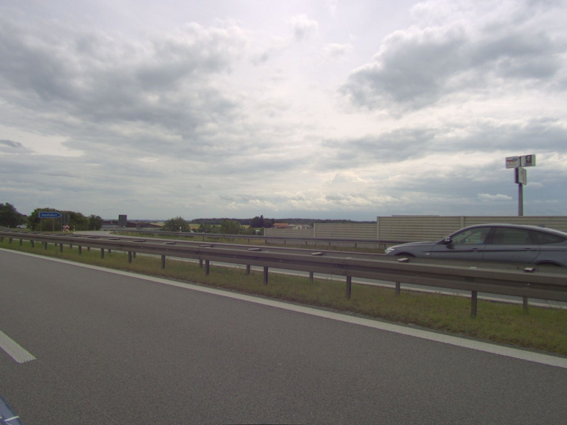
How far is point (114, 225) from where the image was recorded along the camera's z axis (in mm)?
69530

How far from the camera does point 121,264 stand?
38.1ft

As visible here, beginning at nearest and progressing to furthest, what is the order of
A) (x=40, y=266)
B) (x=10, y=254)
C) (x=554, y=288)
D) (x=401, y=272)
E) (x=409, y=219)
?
1. (x=554, y=288)
2. (x=401, y=272)
3. (x=40, y=266)
4. (x=10, y=254)
5. (x=409, y=219)

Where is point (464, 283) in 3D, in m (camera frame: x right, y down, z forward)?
(2.46, 0.95, 4.97)

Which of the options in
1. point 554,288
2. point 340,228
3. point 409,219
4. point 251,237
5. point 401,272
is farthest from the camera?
point 251,237

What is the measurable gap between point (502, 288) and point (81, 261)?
496 inches

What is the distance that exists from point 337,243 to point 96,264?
16220 millimetres

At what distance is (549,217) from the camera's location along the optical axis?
18499 mm

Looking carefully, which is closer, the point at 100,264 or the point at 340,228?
the point at 100,264

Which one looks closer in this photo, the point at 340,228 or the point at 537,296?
the point at 537,296

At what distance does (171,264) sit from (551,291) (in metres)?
10.4

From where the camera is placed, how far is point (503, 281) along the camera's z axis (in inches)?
189

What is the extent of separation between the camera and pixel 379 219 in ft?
78.2

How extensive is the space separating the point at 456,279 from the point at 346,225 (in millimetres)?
20309

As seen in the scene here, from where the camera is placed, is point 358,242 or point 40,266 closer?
point 40,266

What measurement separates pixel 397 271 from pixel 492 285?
50.4 inches

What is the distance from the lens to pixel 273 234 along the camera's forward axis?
2932 cm

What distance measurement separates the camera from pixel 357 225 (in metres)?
24.8

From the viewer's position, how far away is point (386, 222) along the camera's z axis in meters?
23.6

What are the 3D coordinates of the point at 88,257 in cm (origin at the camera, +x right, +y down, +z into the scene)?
(-776, 174, 1365)

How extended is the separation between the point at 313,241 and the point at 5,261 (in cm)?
1782

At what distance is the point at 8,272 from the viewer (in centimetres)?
990

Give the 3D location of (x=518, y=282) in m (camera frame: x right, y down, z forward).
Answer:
(2.98, 0.87, 4.67)
